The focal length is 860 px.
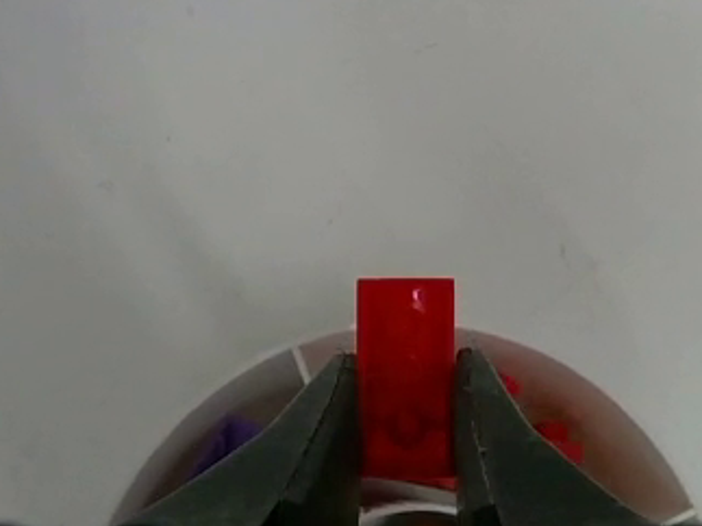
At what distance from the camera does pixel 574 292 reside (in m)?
0.307

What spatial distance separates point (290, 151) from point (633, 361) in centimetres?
14.7

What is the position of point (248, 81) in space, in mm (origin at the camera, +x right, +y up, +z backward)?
(-38, 68, -329)

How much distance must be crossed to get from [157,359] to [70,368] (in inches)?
1.13

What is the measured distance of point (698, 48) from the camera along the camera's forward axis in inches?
13.19

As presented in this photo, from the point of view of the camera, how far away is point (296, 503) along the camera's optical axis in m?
0.084

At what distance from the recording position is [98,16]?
0.336m

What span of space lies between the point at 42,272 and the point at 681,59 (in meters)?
0.255

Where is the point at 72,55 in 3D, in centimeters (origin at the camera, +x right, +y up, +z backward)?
(-10.3, 7.7, -33.1)

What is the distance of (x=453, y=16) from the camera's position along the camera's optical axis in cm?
33.7

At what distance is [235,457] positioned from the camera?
9.9 cm

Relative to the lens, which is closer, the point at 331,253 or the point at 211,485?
the point at 211,485

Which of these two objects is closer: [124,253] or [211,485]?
[211,485]

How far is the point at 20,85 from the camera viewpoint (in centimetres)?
32.8

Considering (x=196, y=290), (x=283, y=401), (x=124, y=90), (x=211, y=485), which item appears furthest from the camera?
(x=124, y=90)

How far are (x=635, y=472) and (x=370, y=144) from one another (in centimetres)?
16.3

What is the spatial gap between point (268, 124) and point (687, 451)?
0.630ft

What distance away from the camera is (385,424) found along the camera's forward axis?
13.7cm

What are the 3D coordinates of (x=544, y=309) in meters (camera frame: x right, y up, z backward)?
(0.070, -0.017, -0.305)

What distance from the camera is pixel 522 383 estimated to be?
8.61 inches

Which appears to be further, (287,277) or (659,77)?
(659,77)

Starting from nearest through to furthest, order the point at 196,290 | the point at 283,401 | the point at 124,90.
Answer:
the point at 283,401 → the point at 196,290 → the point at 124,90

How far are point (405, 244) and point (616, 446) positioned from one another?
0.409ft
